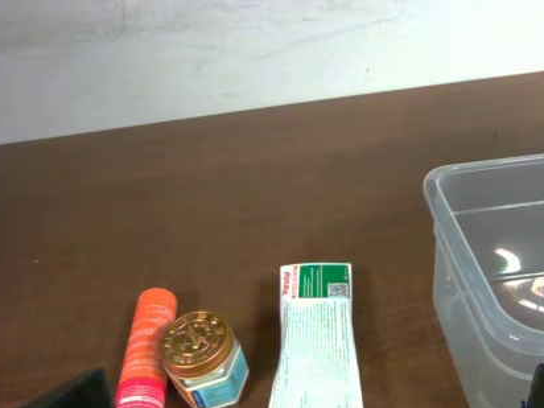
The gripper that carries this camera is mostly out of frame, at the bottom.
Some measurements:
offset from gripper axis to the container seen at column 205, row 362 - left by 3 inches and down by 4 inches
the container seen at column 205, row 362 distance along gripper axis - 4 inches
